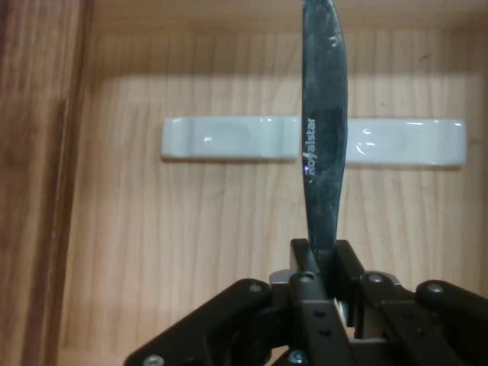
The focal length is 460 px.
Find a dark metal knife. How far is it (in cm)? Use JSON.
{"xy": [324, 83], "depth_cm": 16.6}
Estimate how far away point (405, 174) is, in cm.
35.8
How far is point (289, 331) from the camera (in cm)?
13.7
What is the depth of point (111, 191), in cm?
40.7
